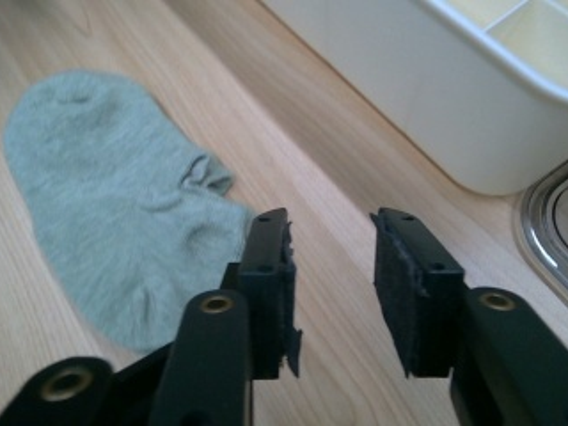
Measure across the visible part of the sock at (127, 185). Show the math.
Real span ≈ 8.9 cm
Endpoints: (49, 267), (180, 130)
Span in the image = √((180 − 49)² + (267 − 130)²) = 190 px
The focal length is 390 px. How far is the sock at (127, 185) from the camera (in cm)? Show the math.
Distance from the camera = focal length × real span ÷ span in the image = 390 × 8.9 ÷ 190 = 18.3 cm
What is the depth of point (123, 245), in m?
0.18
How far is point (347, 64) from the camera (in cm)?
19.1
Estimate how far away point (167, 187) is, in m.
0.19
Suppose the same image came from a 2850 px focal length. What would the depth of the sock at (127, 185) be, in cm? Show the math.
Distance from the camera = focal length × real span ÷ span in the image = 2850 × 8.9 ÷ 190 = 133.5 cm
